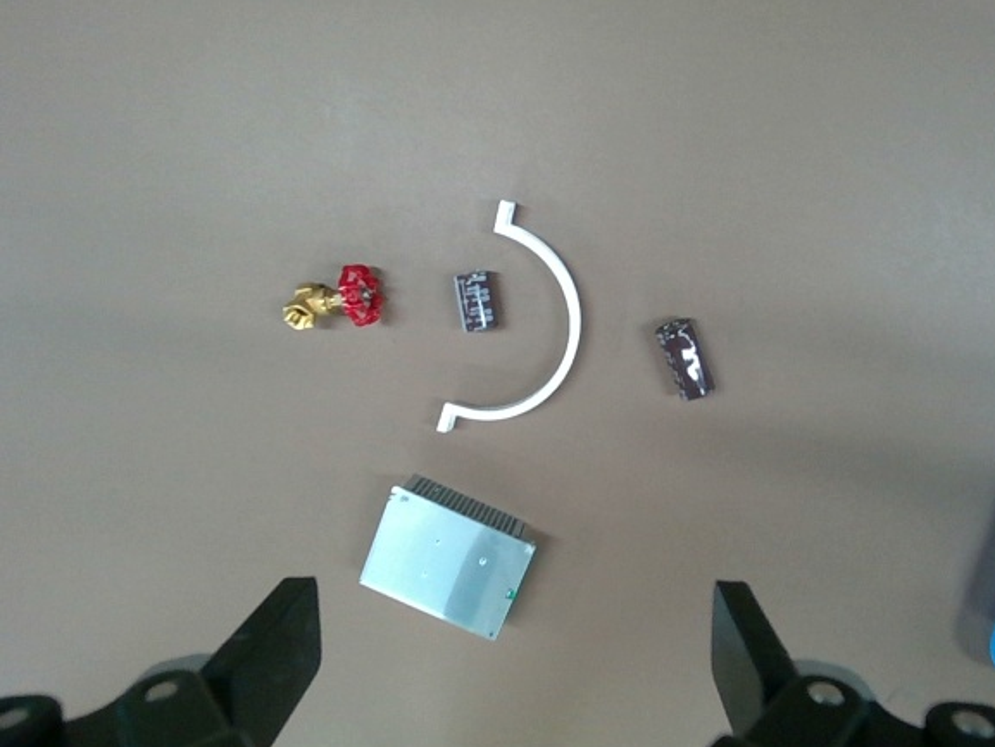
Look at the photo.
Query: the red valve at x=362, y=297 relative to the jaws, all three axes please
Tell me briefly.
Result: That's 14.5 cm left, 8.3 cm up and 37.6 cm forward.
Query: how much further does the gripper need to advance to be level with the silver box at x=450, y=554
Tell me briefly.
Result: Roughly 39.4 cm.
Query: Operator check: the silver box at x=450, y=554 left or right of TCP? Tell me briefly.
Result: Confirmed: left.
